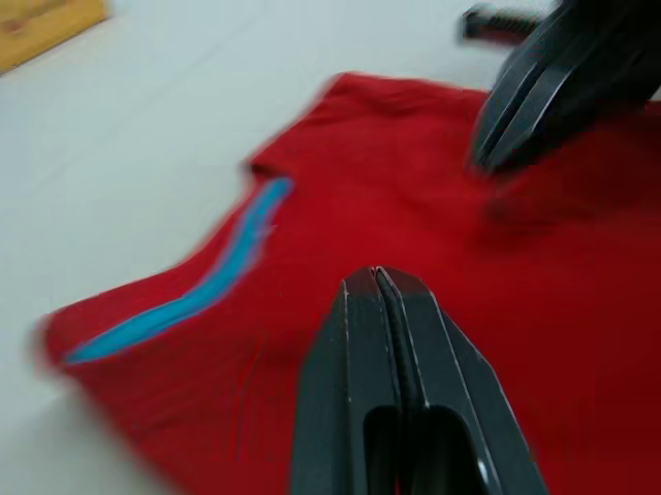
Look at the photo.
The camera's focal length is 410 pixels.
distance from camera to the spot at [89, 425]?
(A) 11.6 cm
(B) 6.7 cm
(A)
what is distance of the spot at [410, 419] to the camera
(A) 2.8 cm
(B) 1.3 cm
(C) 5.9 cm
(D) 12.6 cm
(C)
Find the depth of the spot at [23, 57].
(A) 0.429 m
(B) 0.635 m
(A)
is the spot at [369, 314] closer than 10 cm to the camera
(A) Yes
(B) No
(A)
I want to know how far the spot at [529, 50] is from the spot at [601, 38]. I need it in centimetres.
1.9 cm
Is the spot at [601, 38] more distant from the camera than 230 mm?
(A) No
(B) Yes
(A)
